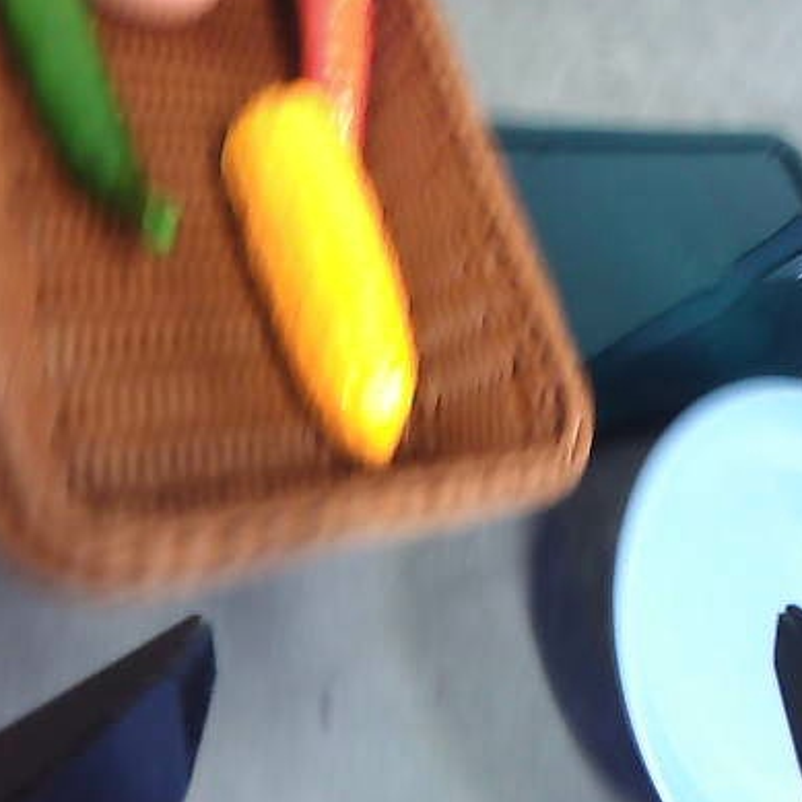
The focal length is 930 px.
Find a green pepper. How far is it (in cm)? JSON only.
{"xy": [60, 60], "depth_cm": 32.4}
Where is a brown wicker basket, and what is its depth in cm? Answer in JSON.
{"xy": [258, 514], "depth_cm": 26.6}
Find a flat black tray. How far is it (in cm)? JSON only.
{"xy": [689, 248], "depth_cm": 50.0}
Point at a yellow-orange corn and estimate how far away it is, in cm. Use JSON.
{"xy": [322, 266], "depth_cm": 32.5}
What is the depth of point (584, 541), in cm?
38.7
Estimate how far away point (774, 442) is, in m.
0.448
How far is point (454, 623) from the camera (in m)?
0.344
